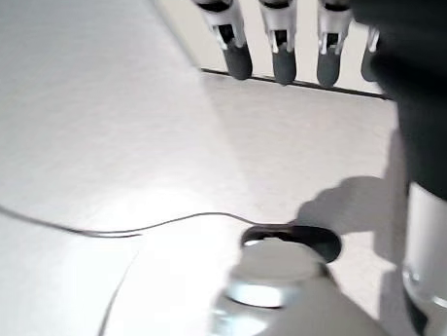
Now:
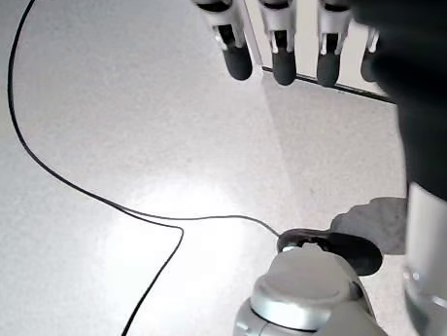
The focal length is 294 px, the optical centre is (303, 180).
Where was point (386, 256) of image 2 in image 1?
[345, 238]
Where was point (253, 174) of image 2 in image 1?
[205, 178]
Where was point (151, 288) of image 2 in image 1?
[113, 303]
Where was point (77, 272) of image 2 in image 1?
[34, 302]
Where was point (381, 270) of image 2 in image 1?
[343, 251]
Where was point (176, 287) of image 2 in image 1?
[141, 301]
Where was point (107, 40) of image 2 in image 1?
[29, 56]
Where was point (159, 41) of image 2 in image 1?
[86, 51]
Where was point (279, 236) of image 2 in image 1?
[240, 233]
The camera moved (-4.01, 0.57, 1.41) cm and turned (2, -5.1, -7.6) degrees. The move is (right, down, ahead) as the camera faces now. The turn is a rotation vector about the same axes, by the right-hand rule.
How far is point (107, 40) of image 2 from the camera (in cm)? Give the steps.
In image 1: (29, 56)
Lens distortion: too large to triangulate
Estimated depth ≈ 64.0 cm
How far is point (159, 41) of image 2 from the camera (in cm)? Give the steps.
In image 1: (86, 51)
Lens distortion: too large to triangulate
Estimated depth ≈ 64.1 cm
